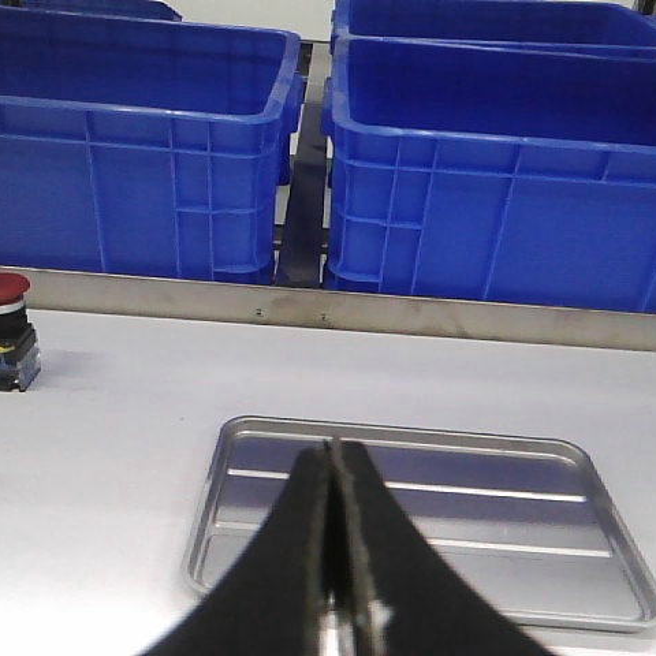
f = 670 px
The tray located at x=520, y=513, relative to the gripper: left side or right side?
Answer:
right
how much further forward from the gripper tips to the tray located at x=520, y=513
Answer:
approximately 22.9 cm
